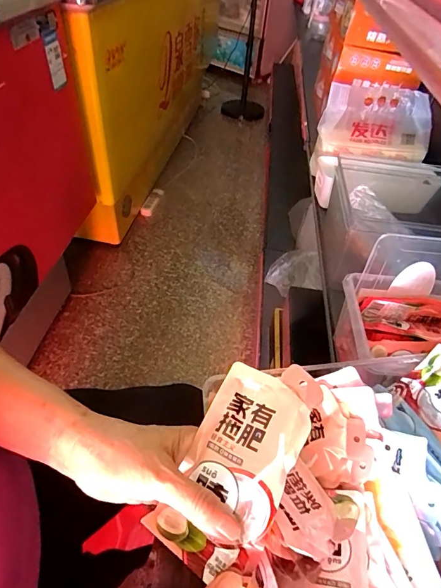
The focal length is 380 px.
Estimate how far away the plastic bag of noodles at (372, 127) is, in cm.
89.3
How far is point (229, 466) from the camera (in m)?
0.257
